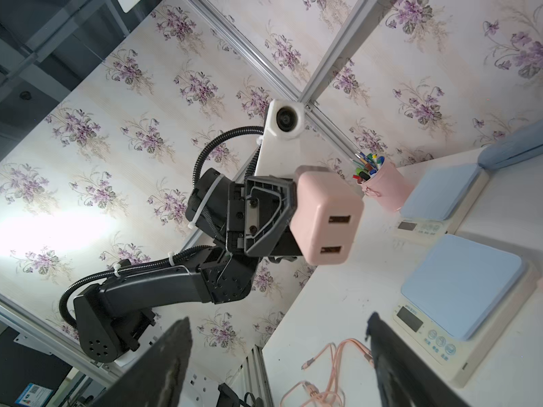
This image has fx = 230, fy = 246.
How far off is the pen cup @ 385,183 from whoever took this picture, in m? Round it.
0.57 meters.
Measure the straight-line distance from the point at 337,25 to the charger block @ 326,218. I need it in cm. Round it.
It comes to 58 centimeters.
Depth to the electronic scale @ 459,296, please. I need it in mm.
305 millimeters from the camera.
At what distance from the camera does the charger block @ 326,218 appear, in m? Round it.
That's 0.13 meters.
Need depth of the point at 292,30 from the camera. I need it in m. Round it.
About 0.63 meters.
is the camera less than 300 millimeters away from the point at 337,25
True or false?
false
